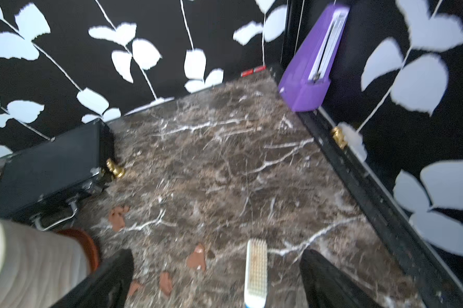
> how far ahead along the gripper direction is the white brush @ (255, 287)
Close to 10.2cm.
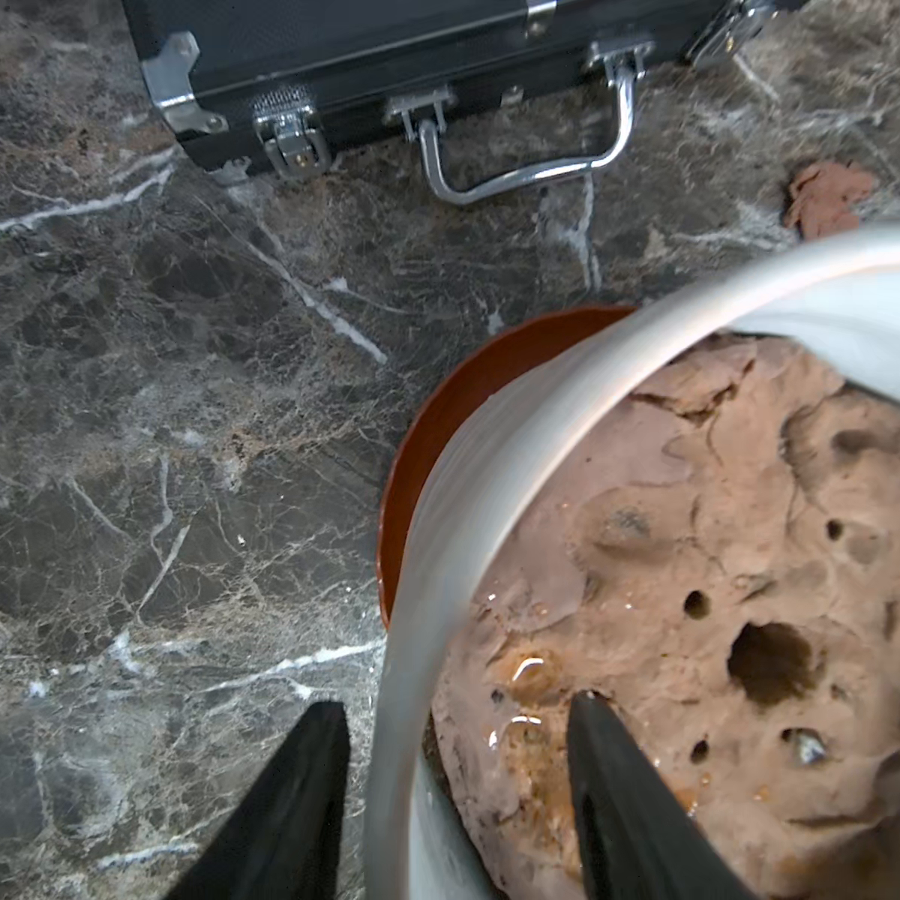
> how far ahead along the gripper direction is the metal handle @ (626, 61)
Close to 21.2cm.
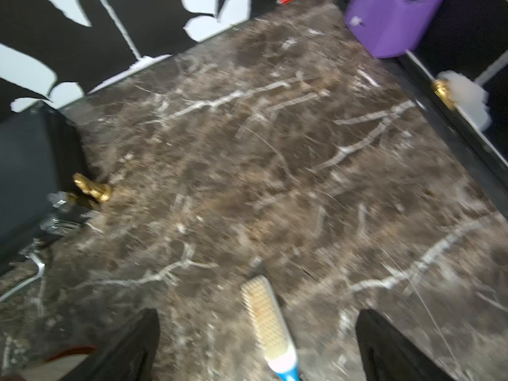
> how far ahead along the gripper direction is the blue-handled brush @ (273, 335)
Close to 9.1cm.
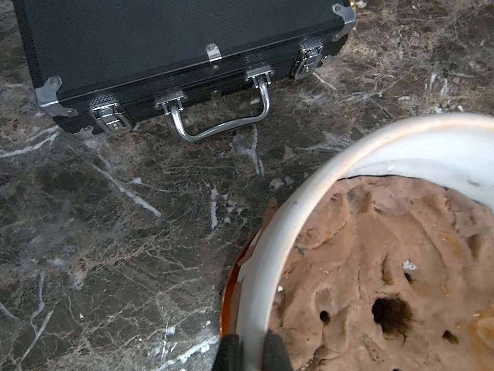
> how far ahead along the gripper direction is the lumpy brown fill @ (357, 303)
Close to 3.5cm.
